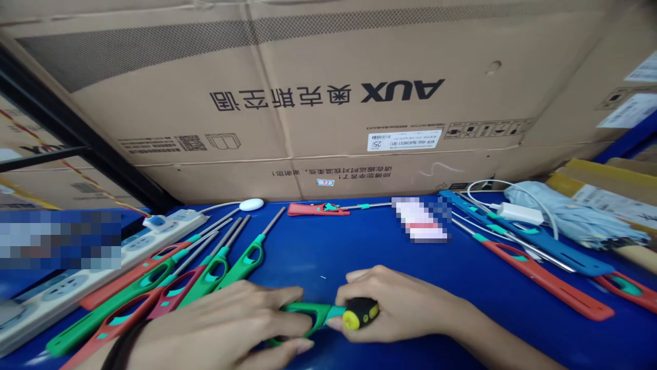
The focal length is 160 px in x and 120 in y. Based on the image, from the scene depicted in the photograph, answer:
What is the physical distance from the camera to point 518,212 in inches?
14.52

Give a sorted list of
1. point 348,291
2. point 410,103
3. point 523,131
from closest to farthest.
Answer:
point 348,291, point 410,103, point 523,131

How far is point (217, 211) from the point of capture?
1.454 feet

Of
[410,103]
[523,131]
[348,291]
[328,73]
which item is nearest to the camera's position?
[348,291]

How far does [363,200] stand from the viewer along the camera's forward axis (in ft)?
1.501

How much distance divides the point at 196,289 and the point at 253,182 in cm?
27.9

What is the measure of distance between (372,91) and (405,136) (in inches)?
5.01

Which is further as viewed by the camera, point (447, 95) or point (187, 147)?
point (187, 147)

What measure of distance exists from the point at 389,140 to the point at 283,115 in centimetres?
21.3

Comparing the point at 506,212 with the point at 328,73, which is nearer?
the point at 328,73

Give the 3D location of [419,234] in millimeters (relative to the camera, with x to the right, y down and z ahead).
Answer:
(180, 138, 348)

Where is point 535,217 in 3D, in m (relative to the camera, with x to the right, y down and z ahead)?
(0.433, 0.093, 0.355)

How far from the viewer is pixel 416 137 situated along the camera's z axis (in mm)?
334

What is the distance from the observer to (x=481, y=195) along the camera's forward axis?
1.615 feet

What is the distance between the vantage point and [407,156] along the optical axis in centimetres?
37.1

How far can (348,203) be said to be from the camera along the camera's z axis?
441 mm

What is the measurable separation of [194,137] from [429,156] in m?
0.500

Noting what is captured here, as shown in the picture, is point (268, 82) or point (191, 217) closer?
point (268, 82)

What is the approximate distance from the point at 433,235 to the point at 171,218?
22.88 inches

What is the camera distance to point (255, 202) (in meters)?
0.443

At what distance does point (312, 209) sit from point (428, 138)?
1.075 feet

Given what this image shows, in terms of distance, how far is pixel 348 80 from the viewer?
0.264 metres

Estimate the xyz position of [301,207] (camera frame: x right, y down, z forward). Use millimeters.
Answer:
(-81, 75, 407)
